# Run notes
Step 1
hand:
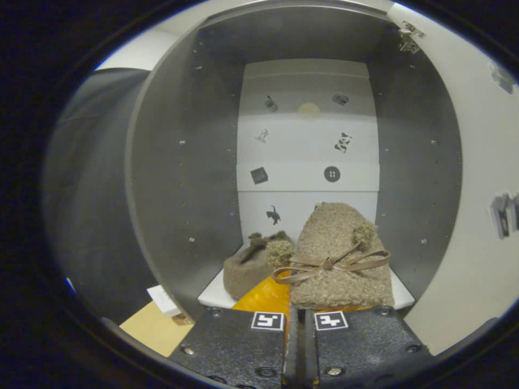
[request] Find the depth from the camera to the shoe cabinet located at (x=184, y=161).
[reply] 9.8 inches
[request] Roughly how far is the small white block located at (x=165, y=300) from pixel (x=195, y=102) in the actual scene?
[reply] 25.2 inches
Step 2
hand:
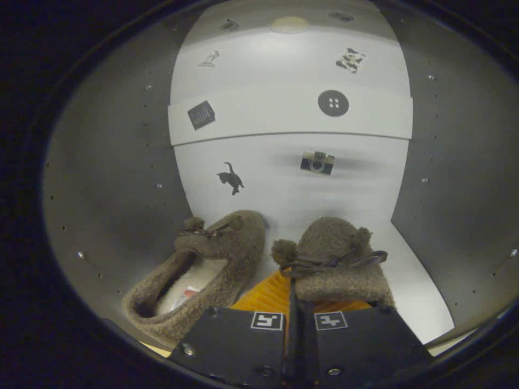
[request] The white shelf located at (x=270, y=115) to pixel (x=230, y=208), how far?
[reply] 6.8 inches
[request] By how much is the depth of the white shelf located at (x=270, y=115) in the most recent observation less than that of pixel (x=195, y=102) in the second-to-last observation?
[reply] 1.6 inches
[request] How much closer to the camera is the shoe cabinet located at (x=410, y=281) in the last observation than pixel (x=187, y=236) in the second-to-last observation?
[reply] 4.9 inches
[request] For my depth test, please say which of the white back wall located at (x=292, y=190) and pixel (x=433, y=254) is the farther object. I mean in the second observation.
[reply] the white back wall located at (x=292, y=190)
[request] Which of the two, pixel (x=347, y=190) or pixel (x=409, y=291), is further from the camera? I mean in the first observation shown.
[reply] pixel (x=347, y=190)
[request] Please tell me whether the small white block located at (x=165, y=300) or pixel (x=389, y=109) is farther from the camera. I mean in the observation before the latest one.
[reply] the small white block located at (x=165, y=300)
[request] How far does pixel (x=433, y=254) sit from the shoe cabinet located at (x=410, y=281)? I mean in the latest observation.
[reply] 1.9 inches
